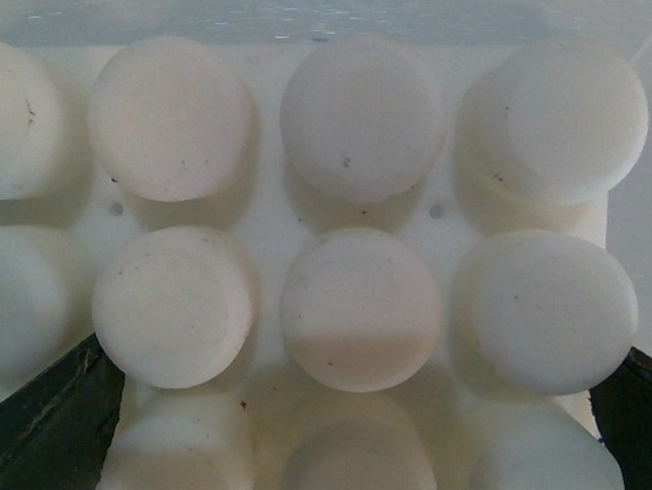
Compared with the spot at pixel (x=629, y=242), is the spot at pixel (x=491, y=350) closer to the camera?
yes
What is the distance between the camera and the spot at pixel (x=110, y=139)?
The spot at pixel (x=110, y=139) is at a depth of 0.082 metres.
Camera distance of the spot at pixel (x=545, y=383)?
The estimated depth of the spot at pixel (x=545, y=383) from the camera is 0.083 metres.
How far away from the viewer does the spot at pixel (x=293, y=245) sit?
The spot at pixel (x=293, y=245) appears at a camera distance of 0.103 metres.
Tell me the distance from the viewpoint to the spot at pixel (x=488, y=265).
Relative to the camera, the spot at pixel (x=488, y=265) sits at a depth of 0.088 metres.
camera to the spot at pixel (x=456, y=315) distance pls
The spot at pixel (x=456, y=315) is at a depth of 0.104 metres.
